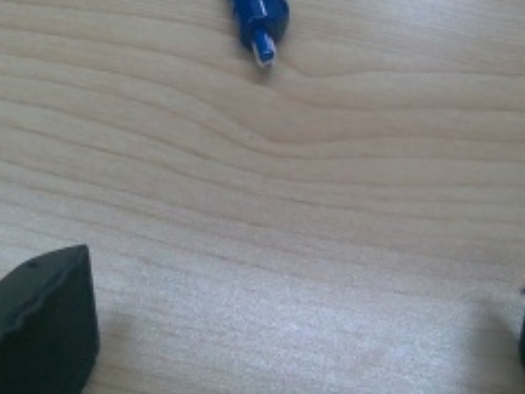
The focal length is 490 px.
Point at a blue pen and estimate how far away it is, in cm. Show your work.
Position in the image: (261, 10)
Edges: (239, 22), (288, 10)
Apparent span = √((288 - 239)² + (22 - 10)²) = 50 px
Actual span ≈ 1.4 cm
Depth = focal length · actual span / apparent span = 490 · 1.4 / 50 = 13.7 cm
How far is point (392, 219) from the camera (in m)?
0.12
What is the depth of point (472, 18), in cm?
14.7
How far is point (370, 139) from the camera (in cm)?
12.6
